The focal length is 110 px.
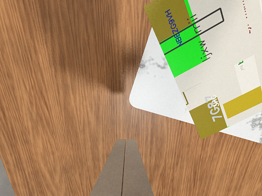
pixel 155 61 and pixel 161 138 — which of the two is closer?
pixel 155 61

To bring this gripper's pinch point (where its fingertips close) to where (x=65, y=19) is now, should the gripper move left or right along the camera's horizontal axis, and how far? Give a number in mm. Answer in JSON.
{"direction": "left", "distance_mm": 74}

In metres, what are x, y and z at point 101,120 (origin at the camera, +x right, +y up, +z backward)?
(-0.045, -0.034, -0.165)

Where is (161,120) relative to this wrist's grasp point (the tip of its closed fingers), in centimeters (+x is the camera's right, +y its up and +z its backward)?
(5.1, 0.0, -8.2)

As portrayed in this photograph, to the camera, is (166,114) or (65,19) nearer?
(65,19)

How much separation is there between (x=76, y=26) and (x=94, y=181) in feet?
0.809

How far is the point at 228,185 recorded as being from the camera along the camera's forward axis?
213mm

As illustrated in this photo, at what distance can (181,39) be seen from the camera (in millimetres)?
138

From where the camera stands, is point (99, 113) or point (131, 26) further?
point (99, 113)

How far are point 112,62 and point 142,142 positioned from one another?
0.132 metres

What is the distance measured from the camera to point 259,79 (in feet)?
0.514

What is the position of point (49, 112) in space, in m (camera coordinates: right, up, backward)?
(-0.118, -0.021, -0.158)

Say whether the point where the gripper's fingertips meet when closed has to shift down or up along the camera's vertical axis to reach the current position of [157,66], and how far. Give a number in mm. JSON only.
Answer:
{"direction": "up", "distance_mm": 76}

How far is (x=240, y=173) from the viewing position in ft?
0.673

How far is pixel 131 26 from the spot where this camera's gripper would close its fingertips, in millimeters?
130

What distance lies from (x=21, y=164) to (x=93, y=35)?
235 mm

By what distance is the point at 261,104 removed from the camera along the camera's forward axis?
16.7 cm

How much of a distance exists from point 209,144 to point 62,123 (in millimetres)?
240

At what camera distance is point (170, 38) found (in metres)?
0.137

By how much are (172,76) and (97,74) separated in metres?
0.102

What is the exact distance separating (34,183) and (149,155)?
0.208 metres

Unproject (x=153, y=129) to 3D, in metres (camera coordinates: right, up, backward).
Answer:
(0.035, -0.050, -0.172)

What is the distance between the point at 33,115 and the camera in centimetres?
15.8

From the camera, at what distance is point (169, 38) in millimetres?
137

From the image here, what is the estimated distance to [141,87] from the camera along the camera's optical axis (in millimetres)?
153
